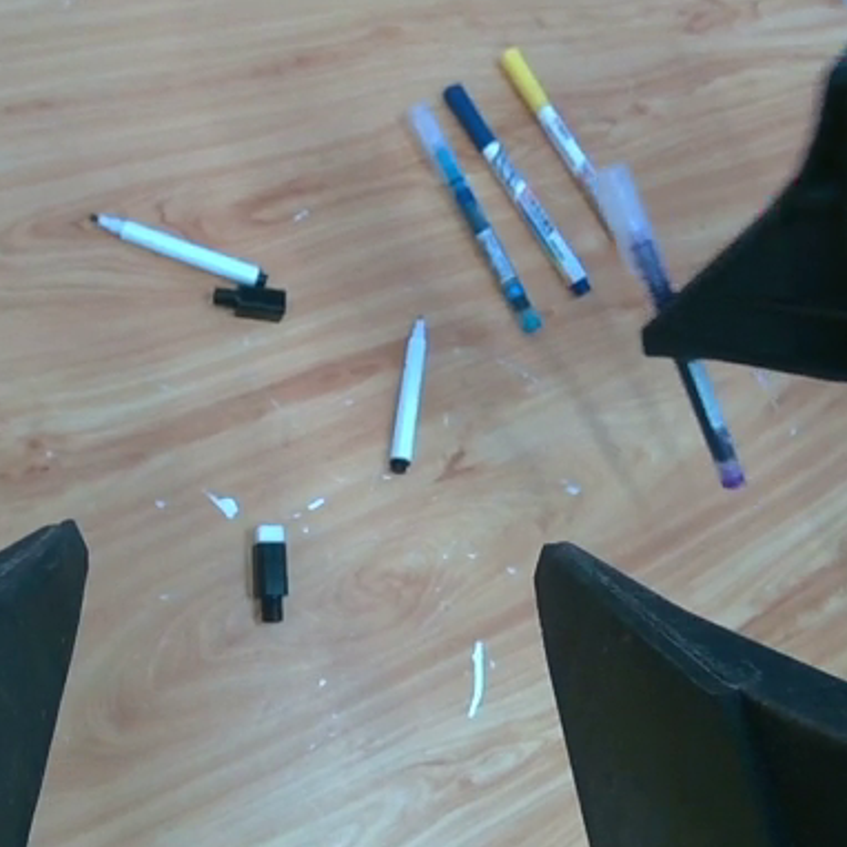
[request] Which side should I shove the short black pen cap near [271, 573] from, right or left, so it slides out of the frame across the closer side edge?
[reply] right
[request] As the wrist camera sees it, which direction, left or right, takes the gripper away from contact with the white pen near [176, 251]?
[reply] right
[request] If the image were mistakenly rotated a full 360 degrees, which side of centre would the white pen near [176, 251] land on, left or right?
[reply] left
